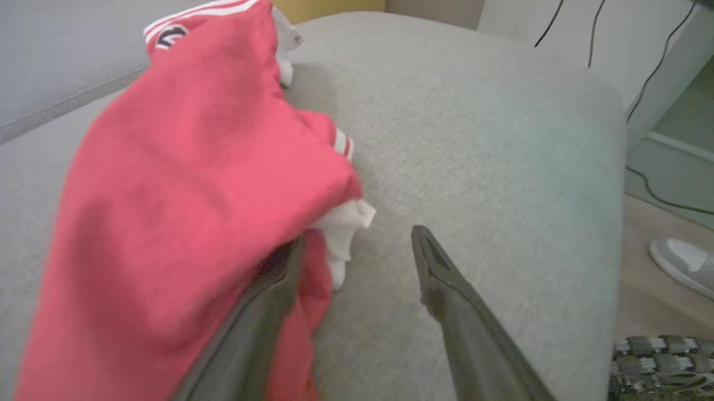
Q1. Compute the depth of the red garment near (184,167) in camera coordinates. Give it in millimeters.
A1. 100 millimeters

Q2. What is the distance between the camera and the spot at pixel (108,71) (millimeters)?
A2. 376 millimeters

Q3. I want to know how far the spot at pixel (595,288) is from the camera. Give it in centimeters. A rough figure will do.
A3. 16 centimeters

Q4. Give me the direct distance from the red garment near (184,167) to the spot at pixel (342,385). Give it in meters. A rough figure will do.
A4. 0.11 meters

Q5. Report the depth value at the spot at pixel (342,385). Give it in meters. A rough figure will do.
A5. 0.11 meters

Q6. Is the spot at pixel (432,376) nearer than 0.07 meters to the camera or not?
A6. no

